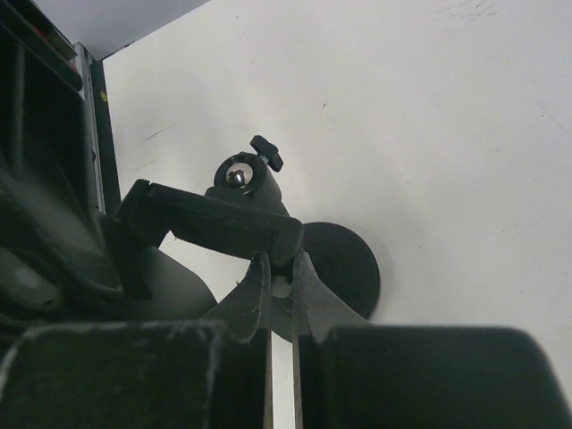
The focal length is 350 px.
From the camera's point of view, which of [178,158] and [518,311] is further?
[178,158]

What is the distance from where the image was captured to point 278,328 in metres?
0.30

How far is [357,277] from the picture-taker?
0.30m

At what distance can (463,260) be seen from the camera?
290mm

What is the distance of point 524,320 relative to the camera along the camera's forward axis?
0.26 m

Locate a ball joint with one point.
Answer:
(239, 174)

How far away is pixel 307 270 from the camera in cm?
12.0

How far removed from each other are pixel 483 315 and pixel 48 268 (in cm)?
29.0

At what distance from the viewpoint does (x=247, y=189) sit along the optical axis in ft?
0.55

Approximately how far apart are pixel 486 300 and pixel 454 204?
0.283ft

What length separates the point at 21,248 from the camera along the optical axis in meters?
0.08

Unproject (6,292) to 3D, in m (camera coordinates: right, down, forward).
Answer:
(-0.062, 0.016, 0.077)

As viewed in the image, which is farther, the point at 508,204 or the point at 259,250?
the point at 508,204

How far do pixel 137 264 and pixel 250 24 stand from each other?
18.14 inches

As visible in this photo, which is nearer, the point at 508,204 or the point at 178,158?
the point at 508,204

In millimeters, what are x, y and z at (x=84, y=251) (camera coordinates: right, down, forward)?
(-49, 8, 83)

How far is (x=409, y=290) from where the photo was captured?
29.3 centimetres

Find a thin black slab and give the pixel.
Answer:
[215,219]

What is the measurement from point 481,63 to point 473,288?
236 mm
